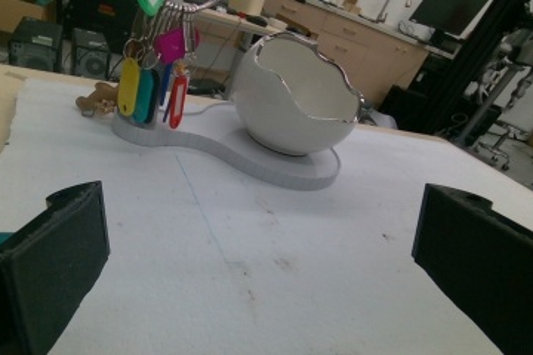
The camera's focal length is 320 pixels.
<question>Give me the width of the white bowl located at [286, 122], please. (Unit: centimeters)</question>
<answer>12.4</answer>
